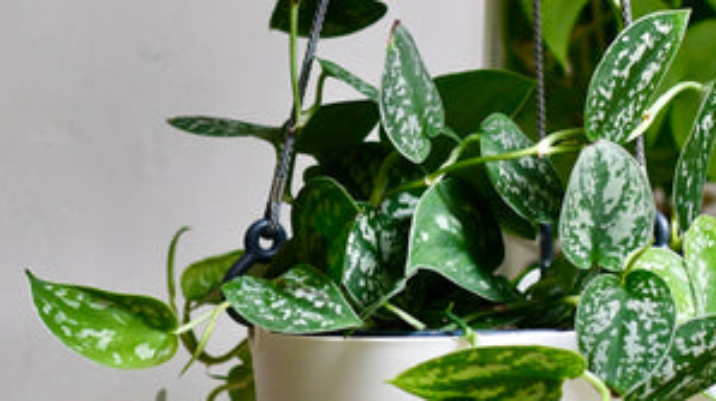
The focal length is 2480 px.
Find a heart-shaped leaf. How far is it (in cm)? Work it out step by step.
Pixel: (496, 375)
Endpoints: (392, 380), (582, 370)
Size in the image = sqrt((582 - 392)^2 + (380 - 370)^2) = 190 px
True size: about 7.0 cm
Distance = focal length * true size / size in the image = 2480 * 7.0 / 190 = 91.4 cm
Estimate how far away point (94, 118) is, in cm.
129.0
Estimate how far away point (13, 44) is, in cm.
129.2
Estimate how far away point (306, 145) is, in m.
1.069
